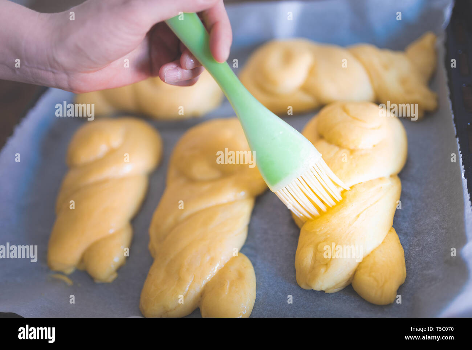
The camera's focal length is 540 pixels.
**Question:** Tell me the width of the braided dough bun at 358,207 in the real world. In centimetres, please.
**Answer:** 6.6

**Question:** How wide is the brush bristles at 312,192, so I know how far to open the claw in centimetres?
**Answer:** 3.7

